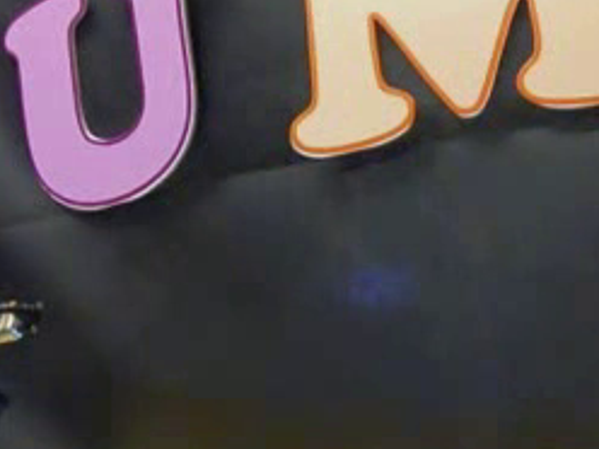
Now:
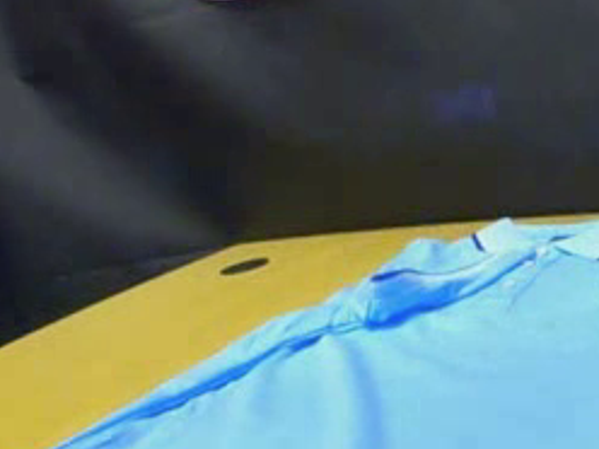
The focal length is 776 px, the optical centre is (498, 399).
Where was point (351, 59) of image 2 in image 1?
[207, 292]
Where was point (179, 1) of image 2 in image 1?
[43, 208]
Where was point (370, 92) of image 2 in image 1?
[227, 331]
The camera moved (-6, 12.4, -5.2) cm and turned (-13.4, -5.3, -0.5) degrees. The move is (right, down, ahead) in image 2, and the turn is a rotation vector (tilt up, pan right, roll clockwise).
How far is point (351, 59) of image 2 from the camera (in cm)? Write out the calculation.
In image 1: (207, 292)
Lens distortion: too large to triangulate
Estimated depth ≈ 74.0 cm
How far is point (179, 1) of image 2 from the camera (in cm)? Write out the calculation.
In image 1: (43, 208)
Lens distortion: too large to triangulate
Estimated depth ≈ 74.4 cm
